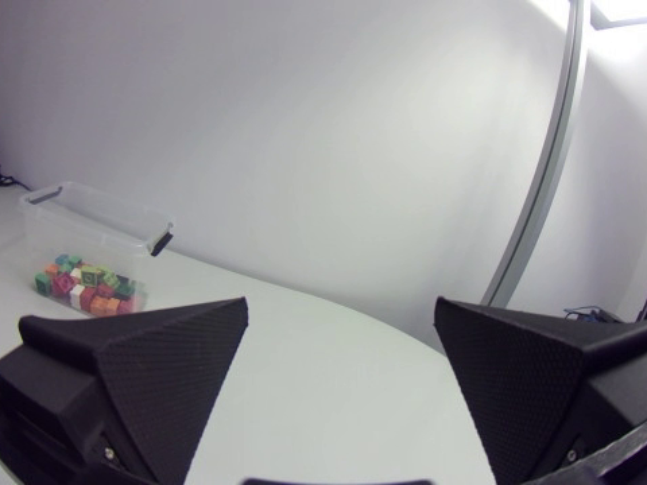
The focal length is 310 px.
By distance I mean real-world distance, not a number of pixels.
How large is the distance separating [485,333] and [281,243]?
0.771m

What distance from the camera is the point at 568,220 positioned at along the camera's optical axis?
88.3cm

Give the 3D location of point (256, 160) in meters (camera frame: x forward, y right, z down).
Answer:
(0.750, -0.172, -0.206)

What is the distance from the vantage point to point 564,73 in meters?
0.513

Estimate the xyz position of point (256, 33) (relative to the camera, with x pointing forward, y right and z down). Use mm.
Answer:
(641, -182, -533)

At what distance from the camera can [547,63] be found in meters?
0.708

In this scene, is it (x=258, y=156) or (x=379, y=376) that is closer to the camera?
(x=379, y=376)

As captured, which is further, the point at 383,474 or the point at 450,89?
the point at 450,89

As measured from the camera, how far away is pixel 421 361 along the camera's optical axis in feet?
2.246

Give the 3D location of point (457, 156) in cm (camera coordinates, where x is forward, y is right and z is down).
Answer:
(79.0, 38.0, -24.2)

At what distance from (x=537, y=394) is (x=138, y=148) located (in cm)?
90.5

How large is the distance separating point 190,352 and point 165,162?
2.627 feet

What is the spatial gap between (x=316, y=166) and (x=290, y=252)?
242 millimetres

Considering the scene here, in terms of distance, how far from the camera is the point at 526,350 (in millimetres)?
52

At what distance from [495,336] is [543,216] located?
0.718 m

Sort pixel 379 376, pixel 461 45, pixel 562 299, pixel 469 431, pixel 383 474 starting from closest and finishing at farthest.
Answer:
pixel 383 474 < pixel 469 431 < pixel 379 376 < pixel 461 45 < pixel 562 299

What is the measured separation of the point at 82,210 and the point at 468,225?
100.9 cm

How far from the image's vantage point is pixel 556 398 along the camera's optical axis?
0.041 meters

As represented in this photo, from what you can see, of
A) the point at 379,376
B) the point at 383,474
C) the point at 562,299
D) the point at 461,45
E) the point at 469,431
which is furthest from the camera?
the point at 562,299

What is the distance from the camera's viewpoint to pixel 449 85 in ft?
2.376

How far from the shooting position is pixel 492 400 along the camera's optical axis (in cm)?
6.3

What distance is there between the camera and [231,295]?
69.9 cm
